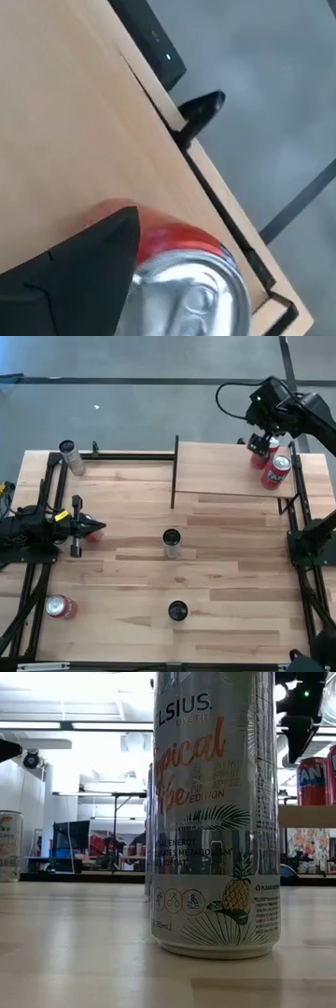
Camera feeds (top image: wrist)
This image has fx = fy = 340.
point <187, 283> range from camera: 18 cm
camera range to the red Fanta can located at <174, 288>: 18 cm
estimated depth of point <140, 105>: 24 cm
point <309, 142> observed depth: 149 cm
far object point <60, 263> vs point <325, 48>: point <325, 48>
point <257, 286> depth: 27 cm
